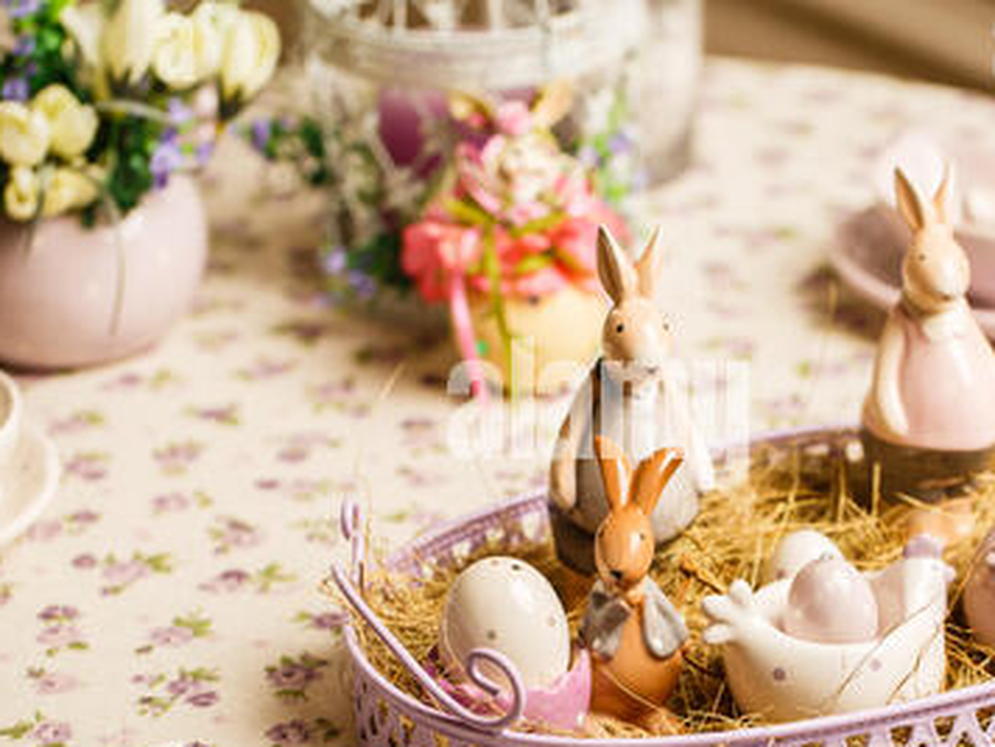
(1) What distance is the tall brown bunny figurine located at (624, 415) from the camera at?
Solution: around 931 mm
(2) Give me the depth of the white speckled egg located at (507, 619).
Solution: around 867 mm
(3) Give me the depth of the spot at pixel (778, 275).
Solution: around 1253 mm
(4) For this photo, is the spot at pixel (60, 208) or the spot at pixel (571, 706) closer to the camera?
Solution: the spot at pixel (571, 706)
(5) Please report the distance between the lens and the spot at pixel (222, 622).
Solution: around 992 mm
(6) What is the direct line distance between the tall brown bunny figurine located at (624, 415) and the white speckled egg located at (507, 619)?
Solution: around 101 mm
